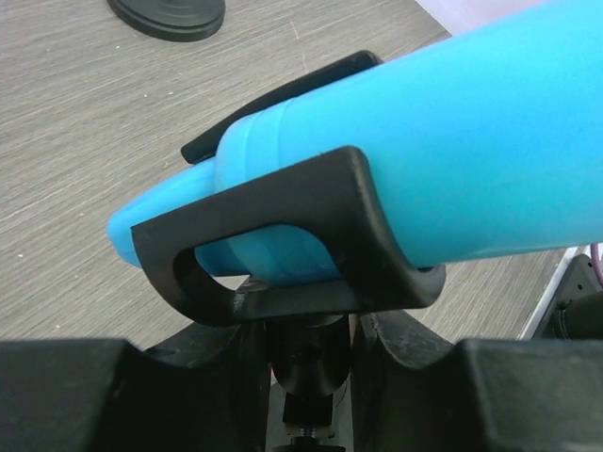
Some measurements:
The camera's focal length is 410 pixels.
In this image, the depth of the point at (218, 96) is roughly 37.5 cm.
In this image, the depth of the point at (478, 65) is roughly 4.6 cm.
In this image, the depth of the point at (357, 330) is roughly 9.5 cm.
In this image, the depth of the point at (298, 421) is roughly 10.7 cm.
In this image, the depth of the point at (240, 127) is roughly 6.7 cm.
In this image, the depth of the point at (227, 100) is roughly 37.8 cm.
